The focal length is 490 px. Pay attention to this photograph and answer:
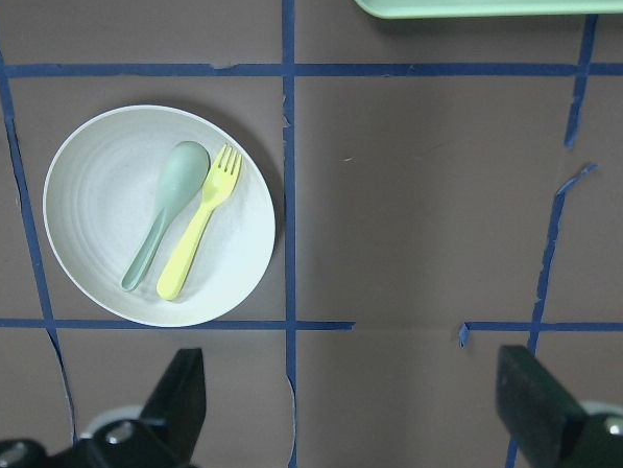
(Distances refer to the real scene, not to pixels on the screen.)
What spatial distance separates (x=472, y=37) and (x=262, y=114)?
179mm

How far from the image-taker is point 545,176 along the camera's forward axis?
423 mm

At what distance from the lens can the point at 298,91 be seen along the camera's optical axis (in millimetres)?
405

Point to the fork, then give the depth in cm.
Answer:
(197, 231), 43.3 cm

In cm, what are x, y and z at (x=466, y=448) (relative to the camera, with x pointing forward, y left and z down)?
(52.4, -16.8, 23.2)

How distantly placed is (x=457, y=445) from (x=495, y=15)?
423mm

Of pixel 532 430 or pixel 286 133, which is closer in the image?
pixel 532 430

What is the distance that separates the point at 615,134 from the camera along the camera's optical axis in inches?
16.12

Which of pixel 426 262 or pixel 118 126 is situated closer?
pixel 118 126

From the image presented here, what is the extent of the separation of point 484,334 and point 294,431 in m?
0.22

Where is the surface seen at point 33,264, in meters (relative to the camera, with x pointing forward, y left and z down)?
(0.463, 0.263, 0.029)

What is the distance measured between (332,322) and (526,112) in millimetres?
255

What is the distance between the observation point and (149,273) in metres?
0.46

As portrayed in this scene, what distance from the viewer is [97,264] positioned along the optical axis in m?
0.45

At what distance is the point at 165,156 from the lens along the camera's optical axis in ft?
1.38

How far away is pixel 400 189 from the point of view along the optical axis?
0.43 m

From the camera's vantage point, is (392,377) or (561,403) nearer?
(561,403)

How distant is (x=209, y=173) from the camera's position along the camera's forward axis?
42.1 centimetres
